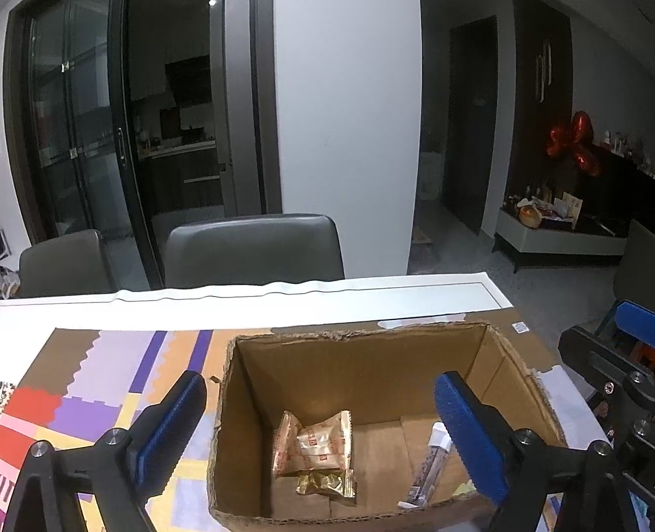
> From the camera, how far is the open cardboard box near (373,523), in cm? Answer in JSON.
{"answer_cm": 12.0}
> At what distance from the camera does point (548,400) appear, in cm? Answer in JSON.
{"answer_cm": 16.4}
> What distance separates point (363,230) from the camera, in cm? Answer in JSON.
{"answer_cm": 136.3}
